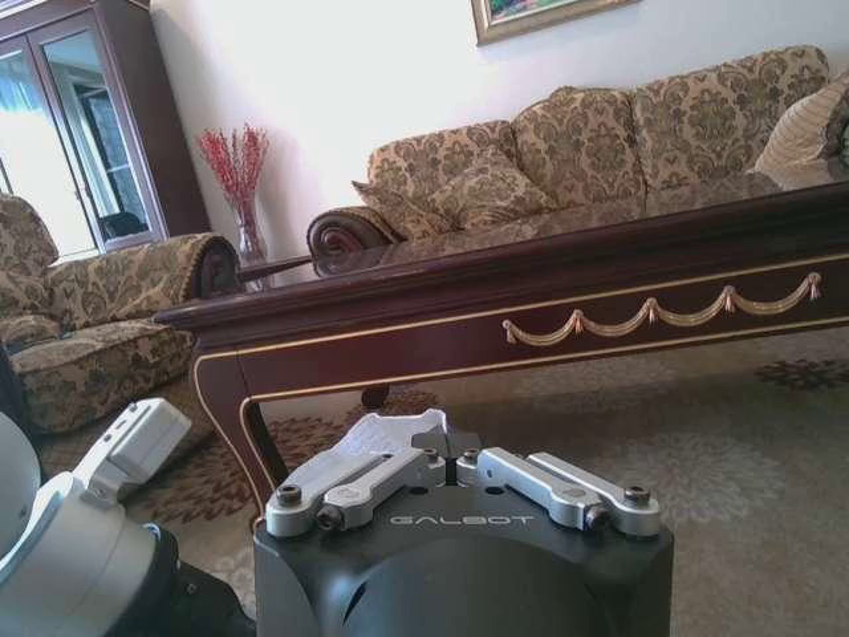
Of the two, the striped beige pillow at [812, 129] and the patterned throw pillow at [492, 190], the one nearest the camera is the striped beige pillow.
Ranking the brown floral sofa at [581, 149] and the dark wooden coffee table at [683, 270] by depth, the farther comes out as the brown floral sofa.
